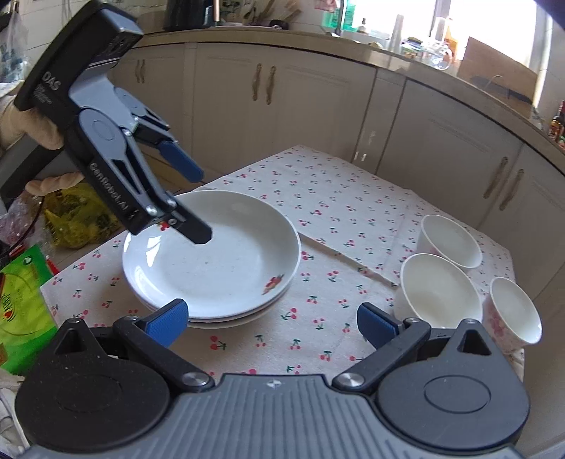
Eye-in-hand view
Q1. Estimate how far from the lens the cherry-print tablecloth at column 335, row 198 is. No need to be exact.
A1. about 17 inches

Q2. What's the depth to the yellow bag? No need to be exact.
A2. about 36 inches

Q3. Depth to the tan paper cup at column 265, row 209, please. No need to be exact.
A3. not in view

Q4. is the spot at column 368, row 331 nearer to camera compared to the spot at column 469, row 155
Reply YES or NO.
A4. YES

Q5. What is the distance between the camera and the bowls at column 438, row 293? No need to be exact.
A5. about 10 inches

